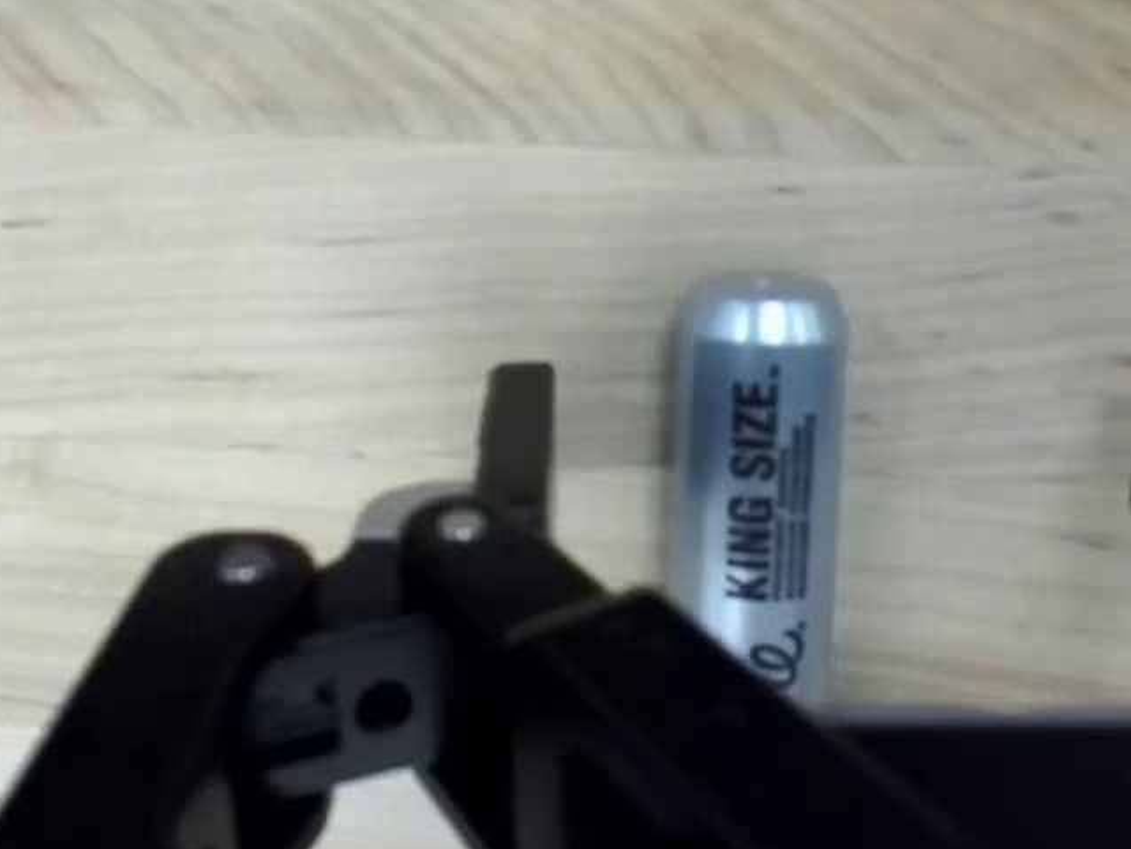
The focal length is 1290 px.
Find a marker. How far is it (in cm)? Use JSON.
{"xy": [759, 466], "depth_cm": 15.3}
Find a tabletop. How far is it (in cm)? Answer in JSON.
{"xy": [223, 308], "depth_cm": 16.8}
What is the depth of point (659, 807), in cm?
8.2
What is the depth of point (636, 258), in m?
0.167
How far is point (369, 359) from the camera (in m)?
0.170
